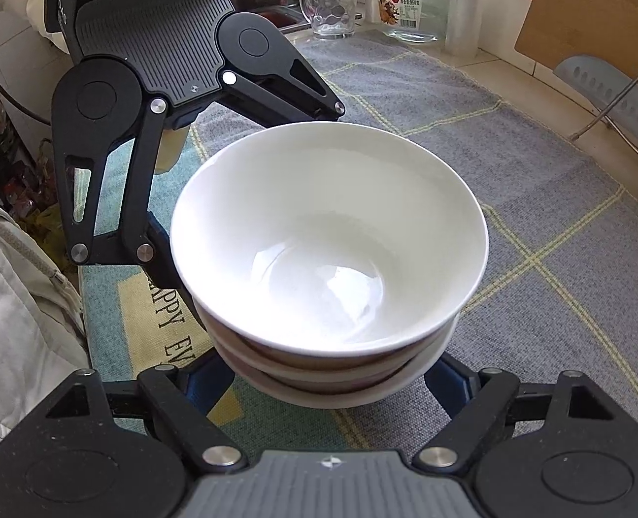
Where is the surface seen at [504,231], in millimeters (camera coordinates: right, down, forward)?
(127, -19, 229)

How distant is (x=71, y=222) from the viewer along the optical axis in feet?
0.383

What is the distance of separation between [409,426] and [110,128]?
0.622 ft

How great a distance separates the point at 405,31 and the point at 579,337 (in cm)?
45.4

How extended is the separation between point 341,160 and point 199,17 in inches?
4.08

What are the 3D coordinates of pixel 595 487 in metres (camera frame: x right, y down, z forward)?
(0.043, 0.036, 0.036)

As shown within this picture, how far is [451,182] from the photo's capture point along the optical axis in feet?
0.427

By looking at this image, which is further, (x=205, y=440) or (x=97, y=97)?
(x=97, y=97)

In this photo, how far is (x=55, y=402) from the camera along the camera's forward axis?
0.221ft

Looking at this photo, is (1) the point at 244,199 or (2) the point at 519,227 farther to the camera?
(2) the point at 519,227

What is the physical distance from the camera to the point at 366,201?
15.3 cm

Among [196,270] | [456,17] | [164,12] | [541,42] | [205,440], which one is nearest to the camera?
[205,440]

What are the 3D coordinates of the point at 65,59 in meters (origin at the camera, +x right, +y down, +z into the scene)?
(-1.273, -0.997, 1.300)

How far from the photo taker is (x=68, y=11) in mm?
96

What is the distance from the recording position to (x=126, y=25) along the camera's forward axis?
0.122 meters

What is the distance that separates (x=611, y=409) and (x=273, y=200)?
138 millimetres

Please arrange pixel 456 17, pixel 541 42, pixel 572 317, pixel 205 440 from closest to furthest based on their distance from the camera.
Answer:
pixel 205 440 → pixel 572 317 → pixel 541 42 → pixel 456 17

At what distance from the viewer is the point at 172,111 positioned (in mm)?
143

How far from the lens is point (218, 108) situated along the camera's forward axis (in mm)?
343

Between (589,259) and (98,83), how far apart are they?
0.307 m

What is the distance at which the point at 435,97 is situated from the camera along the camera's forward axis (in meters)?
0.335

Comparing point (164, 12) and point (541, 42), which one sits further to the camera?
point (541, 42)
